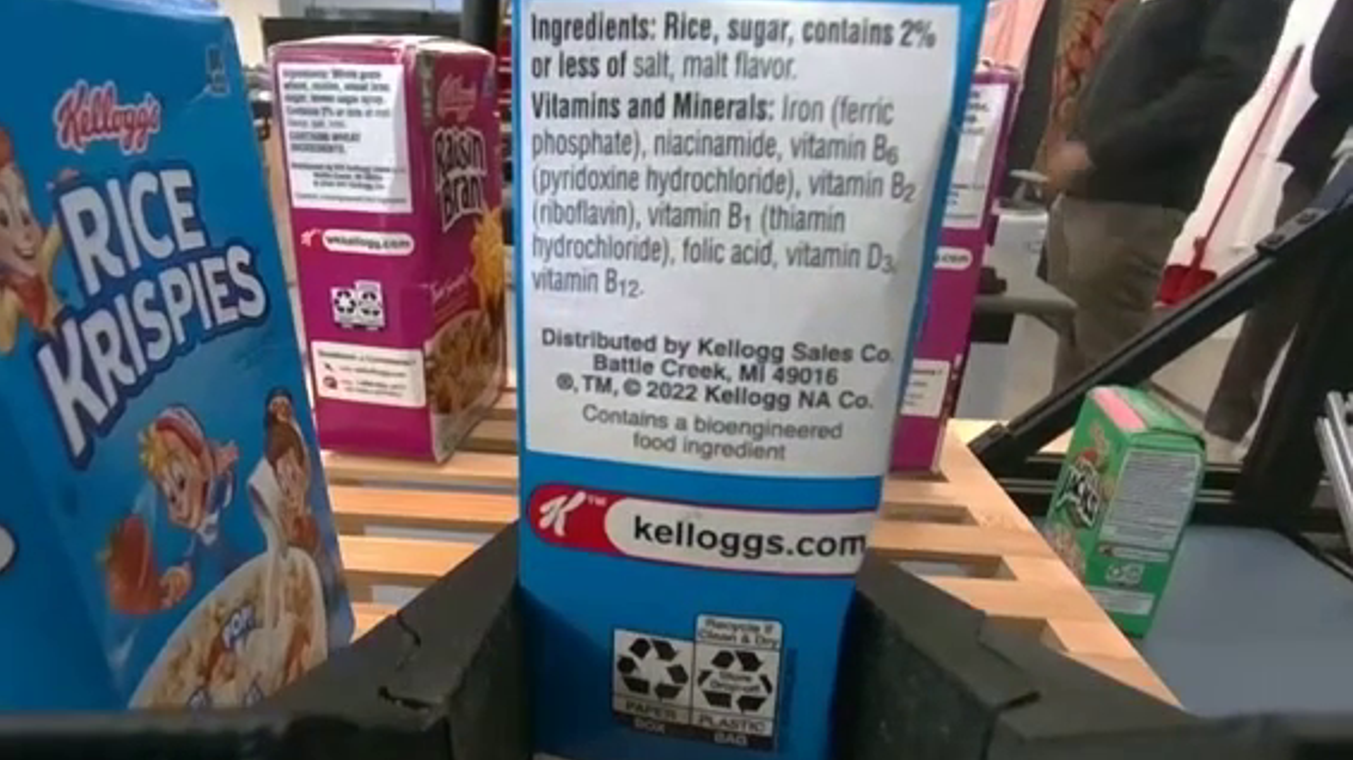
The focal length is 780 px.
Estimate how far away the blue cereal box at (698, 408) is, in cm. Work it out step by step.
Actual size ≈ 3.4 cm
Edges: (519, 408), (897, 408)
Size in the image = 897 - 519 = 378 px
Distance = focal length × actual size / size in the image = 780 × 3.4 / 378 = 7.0 cm
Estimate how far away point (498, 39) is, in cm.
96.1
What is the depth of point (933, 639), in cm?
7.1
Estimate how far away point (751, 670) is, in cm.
7.6
